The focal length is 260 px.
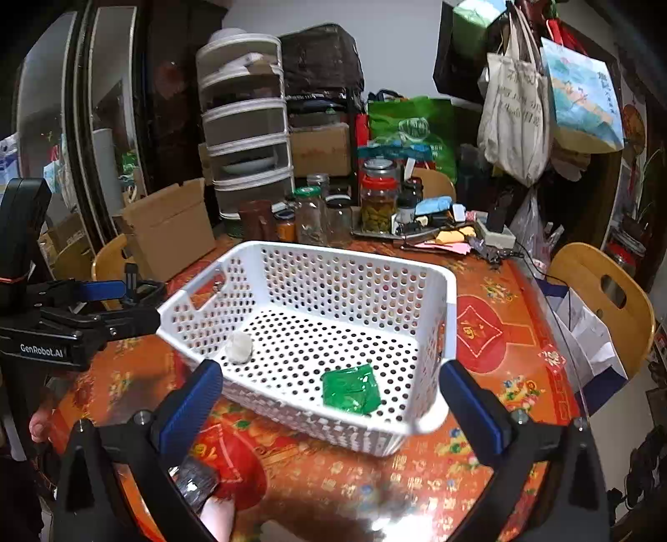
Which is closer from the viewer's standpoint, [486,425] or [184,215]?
[486,425]

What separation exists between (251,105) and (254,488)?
725mm

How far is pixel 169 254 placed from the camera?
0.523 metres

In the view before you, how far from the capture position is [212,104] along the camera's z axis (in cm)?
53.1

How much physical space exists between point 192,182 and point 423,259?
1.907 ft

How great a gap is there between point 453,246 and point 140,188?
6.270ft

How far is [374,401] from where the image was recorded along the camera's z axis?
262mm

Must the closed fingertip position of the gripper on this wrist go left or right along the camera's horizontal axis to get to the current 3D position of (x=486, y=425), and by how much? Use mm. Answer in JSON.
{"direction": "right", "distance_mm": 50}

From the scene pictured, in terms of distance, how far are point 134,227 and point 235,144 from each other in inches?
12.36

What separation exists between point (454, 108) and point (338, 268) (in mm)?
1132

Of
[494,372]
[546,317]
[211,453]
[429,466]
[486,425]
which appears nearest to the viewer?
[486,425]

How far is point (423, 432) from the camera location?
0.446ft

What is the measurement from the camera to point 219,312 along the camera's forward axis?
348 millimetres

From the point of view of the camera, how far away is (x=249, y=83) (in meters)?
0.489

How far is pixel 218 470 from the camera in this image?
0.700ft

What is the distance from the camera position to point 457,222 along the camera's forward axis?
60.0 cm

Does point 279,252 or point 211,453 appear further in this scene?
point 279,252

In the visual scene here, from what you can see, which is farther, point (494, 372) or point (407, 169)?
point (407, 169)

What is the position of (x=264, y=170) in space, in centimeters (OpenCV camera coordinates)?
(-17.8, -31.1, 62.5)

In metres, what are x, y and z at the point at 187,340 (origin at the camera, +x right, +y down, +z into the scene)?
(-0.183, 0.070, 0.287)

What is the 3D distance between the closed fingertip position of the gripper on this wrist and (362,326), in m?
0.251

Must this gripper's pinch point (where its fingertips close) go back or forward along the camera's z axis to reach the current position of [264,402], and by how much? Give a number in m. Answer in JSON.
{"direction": "forward", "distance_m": 0.073}

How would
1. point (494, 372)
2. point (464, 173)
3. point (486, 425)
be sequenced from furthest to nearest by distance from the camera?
point (464, 173), point (494, 372), point (486, 425)

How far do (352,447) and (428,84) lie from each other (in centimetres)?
148.0

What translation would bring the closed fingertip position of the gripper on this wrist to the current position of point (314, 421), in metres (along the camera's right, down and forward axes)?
(-0.013, 0.071, 0.055)

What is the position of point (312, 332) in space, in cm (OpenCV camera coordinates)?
(-2.6, 6.8, 37.3)

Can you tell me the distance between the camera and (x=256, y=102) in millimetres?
492
